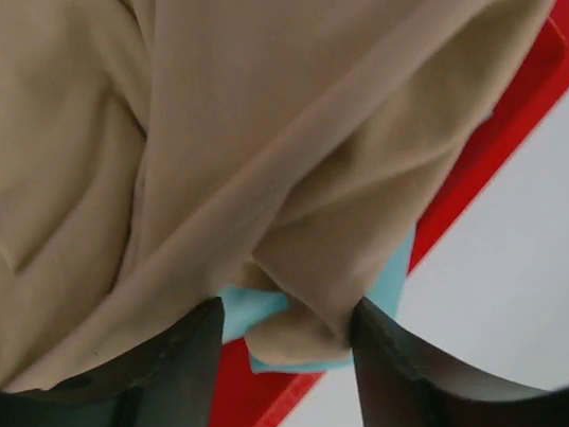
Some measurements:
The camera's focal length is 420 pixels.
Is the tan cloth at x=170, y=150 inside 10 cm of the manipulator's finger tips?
Yep
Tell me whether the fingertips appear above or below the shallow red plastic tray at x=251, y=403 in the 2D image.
Above
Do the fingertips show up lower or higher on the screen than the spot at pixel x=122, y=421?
Higher
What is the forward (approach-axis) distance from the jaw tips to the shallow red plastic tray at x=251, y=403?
About 0.5 cm
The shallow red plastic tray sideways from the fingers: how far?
2.0 cm to the left
